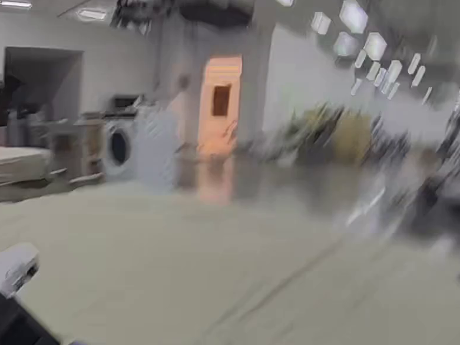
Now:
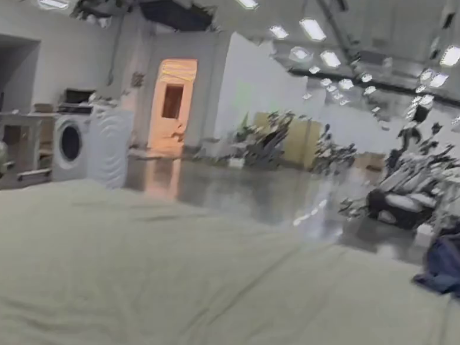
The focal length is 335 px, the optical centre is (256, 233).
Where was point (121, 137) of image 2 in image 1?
[169, 139]
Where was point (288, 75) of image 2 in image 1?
[334, 66]
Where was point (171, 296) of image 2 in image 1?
[202, 294]
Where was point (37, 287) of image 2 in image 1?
[71, 287]
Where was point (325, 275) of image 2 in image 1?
[367, 269]
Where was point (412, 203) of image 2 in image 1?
out of view
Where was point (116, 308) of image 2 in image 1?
[145, 307]
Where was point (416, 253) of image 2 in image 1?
out of view
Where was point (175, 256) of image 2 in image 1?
[212, 253]
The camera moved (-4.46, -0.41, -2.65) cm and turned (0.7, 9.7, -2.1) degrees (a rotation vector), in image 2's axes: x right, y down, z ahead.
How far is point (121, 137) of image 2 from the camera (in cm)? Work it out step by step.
Match in image 1: (169, 139)
Lens distortion: too large to triangulate
Estimated depth: about 310.3 cm
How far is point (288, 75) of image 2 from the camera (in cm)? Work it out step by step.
Match in image 1: (334, 66)
Lens distortion: too large to triangulate
Estimated depth: about 738.8 cm
